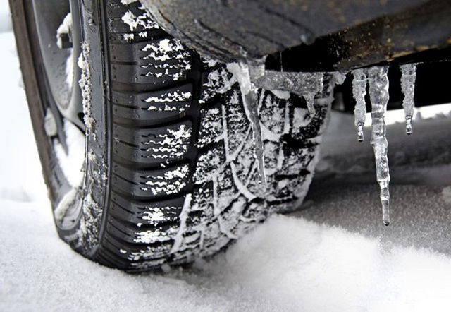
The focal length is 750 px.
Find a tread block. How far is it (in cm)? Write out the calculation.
Location: (153, 143)
Edges: (113, 145), (190, 140)
Span in the image = sqrt((190 - 113)^2 + (145 - 140)^2) = 77 px
Actual span ≈ 6.9 cm
Depth = focal length * actual span / span in the image = 750 * 6.9 / 77 = 67.2 cm
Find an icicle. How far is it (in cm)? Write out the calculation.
Location: (380, 133)
Edges: (375, 66), (386, 224)
Span in the image = sqrt((386 - 375)^2 + (224 - 66)^2) = 158 px
Actual span ≈ 12.4 cm
Depth = focal length * actual span / span in the image = 750 * 12.4 / 158 = 58.9 cm
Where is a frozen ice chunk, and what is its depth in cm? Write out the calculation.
Location: (251, 106)
Edges: (242, 63), (265, 184)
Span in the image = sqrt((265 - 242)^2 + (184 - 63)^2) = 123 px
Actual span ≈ 9.6 cm
Depth = focal length * actual span / span in the image = 750 * 9.6 / 123 = 58.5 cm
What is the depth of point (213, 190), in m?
0.716
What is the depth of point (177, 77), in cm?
64.4
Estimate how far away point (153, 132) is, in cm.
66.0
